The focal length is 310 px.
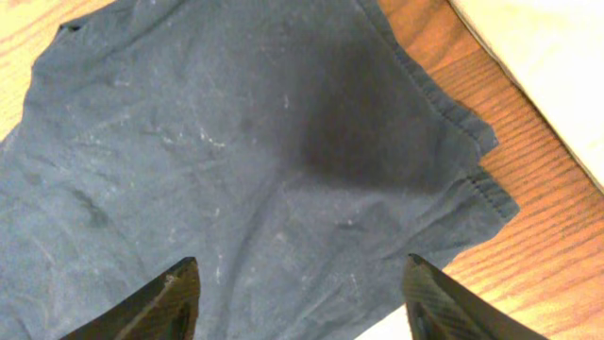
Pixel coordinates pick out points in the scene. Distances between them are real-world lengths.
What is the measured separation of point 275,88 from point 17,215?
0.828 feet

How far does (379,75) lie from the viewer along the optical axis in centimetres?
20.3

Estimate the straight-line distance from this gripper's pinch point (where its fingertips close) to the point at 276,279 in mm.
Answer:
123

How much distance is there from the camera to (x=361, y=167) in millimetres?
202

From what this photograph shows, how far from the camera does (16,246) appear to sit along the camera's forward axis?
262mm

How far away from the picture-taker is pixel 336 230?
0.667ft

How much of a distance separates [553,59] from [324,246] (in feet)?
0.555

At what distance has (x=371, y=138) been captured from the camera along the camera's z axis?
0.202 metres

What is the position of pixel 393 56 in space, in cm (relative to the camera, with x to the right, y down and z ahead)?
(6.2, -7.4, 20.2)

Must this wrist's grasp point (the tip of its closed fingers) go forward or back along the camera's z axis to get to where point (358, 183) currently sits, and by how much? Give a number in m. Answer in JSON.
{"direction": "forward", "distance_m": 0.107}

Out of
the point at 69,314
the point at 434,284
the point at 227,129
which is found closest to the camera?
the point at 434,284

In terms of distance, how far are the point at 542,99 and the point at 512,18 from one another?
0.049m

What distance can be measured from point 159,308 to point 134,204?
0.631 feet

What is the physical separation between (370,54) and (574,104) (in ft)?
0.380

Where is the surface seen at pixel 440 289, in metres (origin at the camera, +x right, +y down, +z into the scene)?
(0.033, 0.028, 0.071)

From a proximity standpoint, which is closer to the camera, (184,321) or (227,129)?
(184,321)

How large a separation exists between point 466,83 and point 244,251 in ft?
0.603

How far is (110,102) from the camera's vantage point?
249mm

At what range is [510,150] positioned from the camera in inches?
7.16

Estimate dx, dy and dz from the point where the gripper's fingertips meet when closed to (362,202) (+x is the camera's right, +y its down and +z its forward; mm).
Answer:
(42, -13, 106)

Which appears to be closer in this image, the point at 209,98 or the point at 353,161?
the point at 353,161

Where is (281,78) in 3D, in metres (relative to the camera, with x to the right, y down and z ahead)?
(-0.012, -0.064, 0.218)

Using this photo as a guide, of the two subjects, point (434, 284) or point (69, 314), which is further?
point (69, 314)

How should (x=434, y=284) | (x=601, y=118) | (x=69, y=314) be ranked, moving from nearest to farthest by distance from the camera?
(x=434, y=284) < (x=601, y=118) < (x=69, y=314)

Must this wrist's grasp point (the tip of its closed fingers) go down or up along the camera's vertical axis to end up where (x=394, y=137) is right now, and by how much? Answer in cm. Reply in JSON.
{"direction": "up", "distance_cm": 5.5}

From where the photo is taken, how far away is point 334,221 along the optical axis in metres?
0.204

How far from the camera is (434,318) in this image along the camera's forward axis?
0.227 ft
